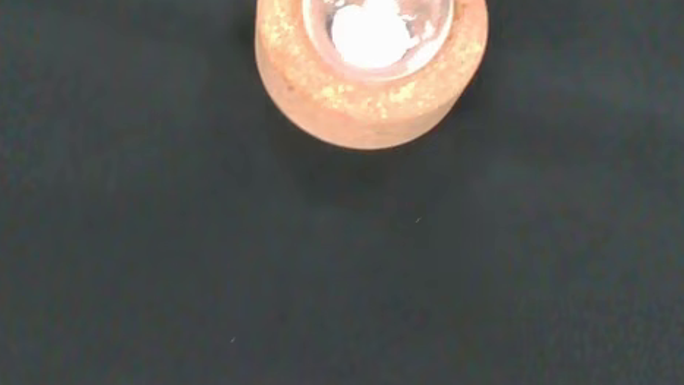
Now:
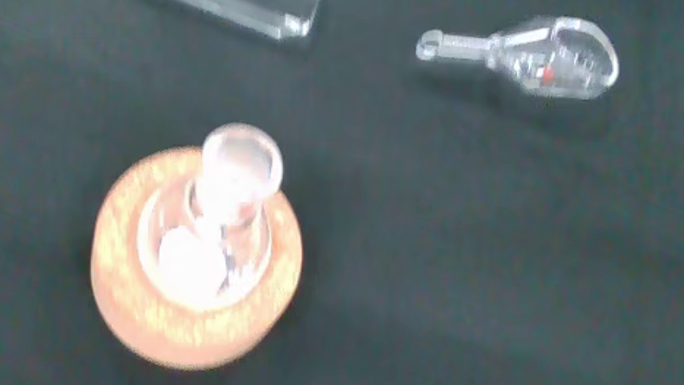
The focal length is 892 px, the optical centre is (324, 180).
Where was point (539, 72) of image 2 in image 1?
out of view
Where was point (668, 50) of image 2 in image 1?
out of view
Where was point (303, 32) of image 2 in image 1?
out of view
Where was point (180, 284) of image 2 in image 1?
[358, 57]
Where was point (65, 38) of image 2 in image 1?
out of view
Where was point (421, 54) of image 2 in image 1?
out of view
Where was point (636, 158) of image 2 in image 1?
out of view
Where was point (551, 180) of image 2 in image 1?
out of view
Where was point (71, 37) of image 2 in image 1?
out of view
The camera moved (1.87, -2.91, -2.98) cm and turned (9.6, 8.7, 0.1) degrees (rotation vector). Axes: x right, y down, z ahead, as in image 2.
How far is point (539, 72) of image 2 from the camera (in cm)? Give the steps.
Match in image 1: out of view, so can't triangulate
Estimated depth: about 44.8 cm
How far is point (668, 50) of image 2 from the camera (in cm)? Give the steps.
Match in image 1: out of view, so can't triangulate
Estimated depth: about 49.6 cm
